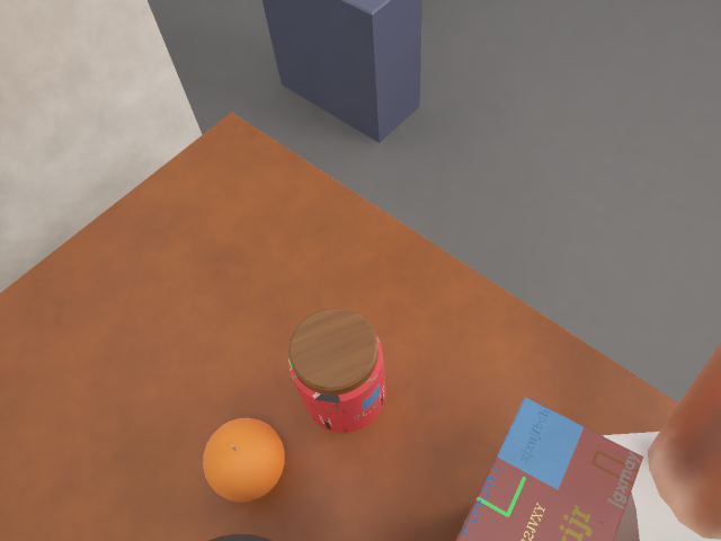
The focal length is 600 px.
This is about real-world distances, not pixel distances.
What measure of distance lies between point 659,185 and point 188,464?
4.711 ft

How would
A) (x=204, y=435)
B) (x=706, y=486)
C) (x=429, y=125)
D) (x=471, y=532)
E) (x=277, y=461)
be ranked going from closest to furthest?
(x=471, y=532) < (x=706, y=486) < (x=277, y=461) < (x=204, y=435) < (x=429, y=125)

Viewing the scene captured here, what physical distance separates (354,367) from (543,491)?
0.736ft

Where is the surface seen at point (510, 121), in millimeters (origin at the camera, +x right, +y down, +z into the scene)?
(429, -426, 1715)

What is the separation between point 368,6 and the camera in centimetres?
136.1

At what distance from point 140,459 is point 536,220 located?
47.80 inches

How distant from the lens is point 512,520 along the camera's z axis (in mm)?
256

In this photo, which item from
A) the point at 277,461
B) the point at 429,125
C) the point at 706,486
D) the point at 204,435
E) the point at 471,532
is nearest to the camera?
the point at 471,532

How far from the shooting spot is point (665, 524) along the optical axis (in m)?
0.34

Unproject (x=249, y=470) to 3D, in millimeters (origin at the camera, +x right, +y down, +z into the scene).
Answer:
(-89, 161, 484)

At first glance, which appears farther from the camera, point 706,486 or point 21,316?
point 21,316

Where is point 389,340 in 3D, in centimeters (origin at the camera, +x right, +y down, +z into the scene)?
(2.9, 7.0, 59.8)

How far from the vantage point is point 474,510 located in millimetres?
259

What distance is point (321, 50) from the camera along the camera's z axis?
1.58 meters

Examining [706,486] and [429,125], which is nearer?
[706,486]

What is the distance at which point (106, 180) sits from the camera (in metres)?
0.86

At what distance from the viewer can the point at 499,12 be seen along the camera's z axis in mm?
1966

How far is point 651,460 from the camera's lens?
1.152ft

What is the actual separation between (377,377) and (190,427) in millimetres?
200

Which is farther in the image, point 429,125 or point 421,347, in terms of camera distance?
point 429,125

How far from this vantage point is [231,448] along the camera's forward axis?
490mm

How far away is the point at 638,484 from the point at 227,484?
30.5 cm

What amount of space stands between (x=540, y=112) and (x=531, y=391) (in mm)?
1343
